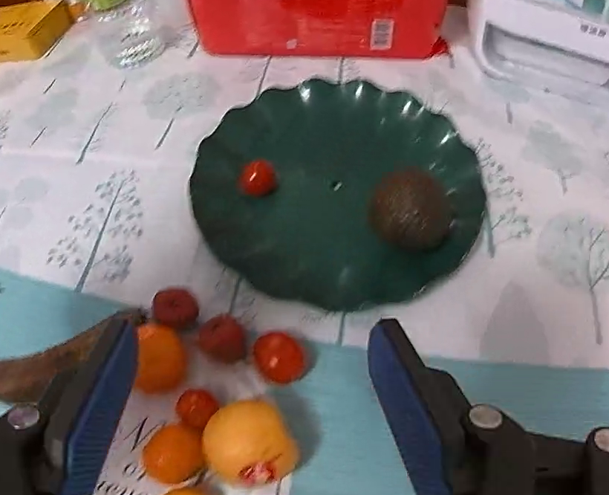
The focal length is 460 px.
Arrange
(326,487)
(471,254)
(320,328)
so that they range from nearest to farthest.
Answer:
1. (326,487)
2. (320,328)
3. (471,254)

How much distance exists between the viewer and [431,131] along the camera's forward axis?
1.285 feet

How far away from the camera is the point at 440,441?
74 millimetres

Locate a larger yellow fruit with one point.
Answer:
(251,439)

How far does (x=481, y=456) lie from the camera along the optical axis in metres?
0.071

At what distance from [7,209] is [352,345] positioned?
0.347 meters

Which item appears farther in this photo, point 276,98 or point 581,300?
point 276,98

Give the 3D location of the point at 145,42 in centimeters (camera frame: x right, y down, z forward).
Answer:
(-18.9, -24.7, 48.6)

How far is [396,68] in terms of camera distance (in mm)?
475

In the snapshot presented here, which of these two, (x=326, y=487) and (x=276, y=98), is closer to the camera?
(x=326, y=487)

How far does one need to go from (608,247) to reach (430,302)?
7.29 inches

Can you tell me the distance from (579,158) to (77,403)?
471 mm

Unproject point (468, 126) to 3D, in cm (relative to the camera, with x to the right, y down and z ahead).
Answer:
(16.5, -11.6, 42.0)

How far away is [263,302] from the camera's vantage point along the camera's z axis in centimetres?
32.8

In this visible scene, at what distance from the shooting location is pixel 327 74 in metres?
0.470

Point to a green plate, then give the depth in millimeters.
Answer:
(325, 276), 328 millimeters

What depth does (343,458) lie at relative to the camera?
26.6cm

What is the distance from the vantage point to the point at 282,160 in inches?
15.45

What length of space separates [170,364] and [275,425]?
0.079 metres
